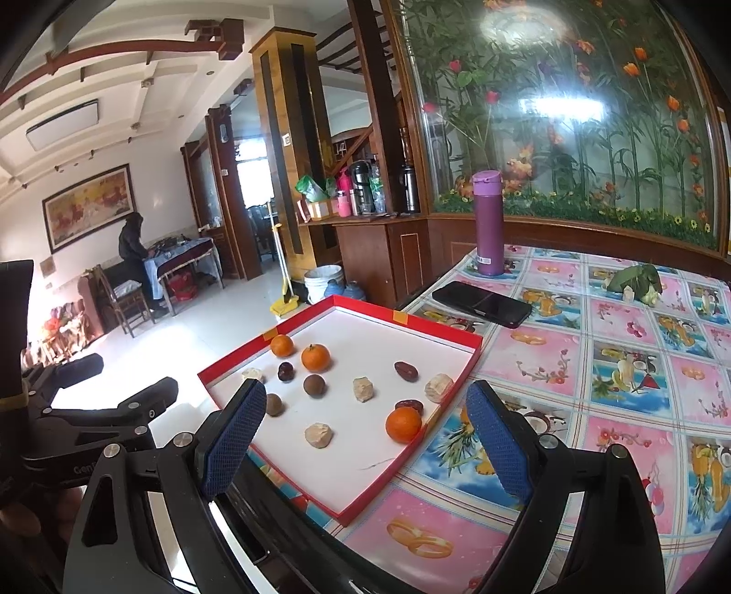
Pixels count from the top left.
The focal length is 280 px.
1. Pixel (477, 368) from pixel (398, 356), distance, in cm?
10cm
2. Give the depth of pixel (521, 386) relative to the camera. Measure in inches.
11in
